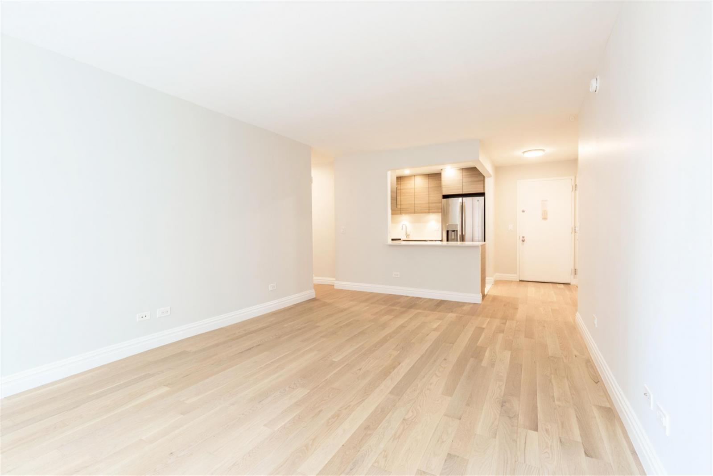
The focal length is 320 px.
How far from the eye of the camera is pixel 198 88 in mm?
3256

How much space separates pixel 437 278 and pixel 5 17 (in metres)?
5.51

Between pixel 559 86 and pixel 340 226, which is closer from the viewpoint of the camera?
pixel 559 86

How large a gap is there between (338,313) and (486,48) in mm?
3494

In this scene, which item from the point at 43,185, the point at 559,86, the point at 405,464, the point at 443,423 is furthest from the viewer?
the point at 559,86

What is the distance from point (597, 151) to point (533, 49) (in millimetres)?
1033

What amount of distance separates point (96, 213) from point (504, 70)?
3.83m

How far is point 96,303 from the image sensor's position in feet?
9.23

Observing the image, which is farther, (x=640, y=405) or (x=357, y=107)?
(x=357, y=107)

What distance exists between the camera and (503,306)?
4.96 meters

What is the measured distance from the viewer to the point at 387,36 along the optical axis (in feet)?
7.90

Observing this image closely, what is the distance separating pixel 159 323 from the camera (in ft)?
10.8

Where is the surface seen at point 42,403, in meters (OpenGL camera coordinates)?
(-2.16, -1.13, -2.21)

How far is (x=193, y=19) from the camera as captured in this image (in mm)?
2213

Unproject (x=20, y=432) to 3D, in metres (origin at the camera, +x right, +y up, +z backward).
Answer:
(-1.97, -1.14, -1.89)

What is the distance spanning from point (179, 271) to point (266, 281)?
1.30 m

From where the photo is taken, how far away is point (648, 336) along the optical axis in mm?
1612

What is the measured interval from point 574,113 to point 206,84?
4203 millimetres

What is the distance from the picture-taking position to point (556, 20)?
223 cm

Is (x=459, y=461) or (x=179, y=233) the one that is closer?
(x=459, y=461)

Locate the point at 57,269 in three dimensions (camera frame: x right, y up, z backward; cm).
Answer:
(-240, -25, -258)

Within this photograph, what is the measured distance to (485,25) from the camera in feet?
7.48

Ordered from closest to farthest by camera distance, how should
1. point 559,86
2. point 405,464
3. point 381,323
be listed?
1. point 405,464
2. point 559,86
3. point 381,323
